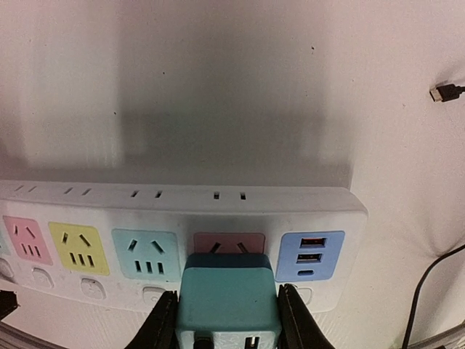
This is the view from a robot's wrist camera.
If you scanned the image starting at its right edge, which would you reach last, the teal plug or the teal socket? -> the teal socket
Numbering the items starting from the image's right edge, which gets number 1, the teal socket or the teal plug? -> the teal plug
